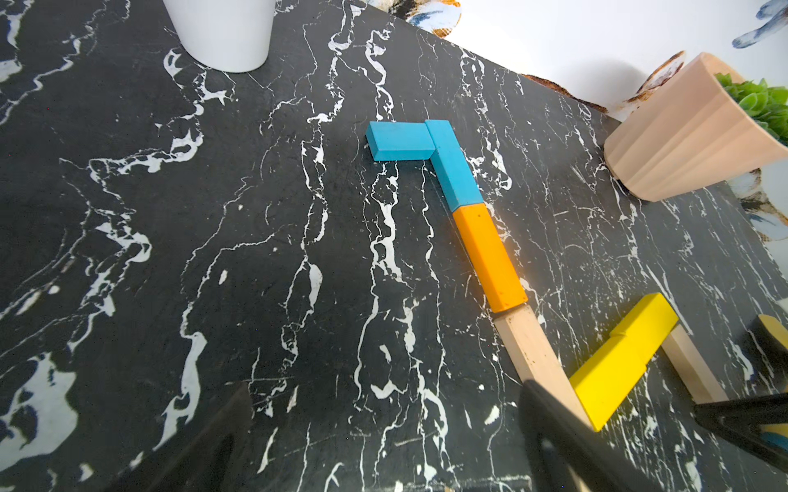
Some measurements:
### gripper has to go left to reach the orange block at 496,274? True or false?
False

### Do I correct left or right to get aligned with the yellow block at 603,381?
Confirmed: right.

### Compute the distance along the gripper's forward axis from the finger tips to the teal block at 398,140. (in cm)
Something like 18.9 centimetres.

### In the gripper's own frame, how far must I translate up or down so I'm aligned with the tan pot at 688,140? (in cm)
The gripper's vertical error to the tan pot at 688,140, expressed in its own frame, is 4.2 centimetres up.

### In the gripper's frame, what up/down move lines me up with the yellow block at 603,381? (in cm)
It's 10.1 centimetres down.

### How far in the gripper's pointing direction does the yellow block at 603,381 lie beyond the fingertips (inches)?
3.2 inches from the fingertips.

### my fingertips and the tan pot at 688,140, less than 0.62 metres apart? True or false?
True

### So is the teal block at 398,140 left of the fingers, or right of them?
Right, as far as I can tell.

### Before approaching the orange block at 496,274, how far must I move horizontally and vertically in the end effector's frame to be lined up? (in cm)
It's 8.8 centimetres right and 3.5 centimetres down.

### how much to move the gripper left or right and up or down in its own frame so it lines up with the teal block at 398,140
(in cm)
The gripper should go 1.0 centimetres right and 5.1 centimetres up.

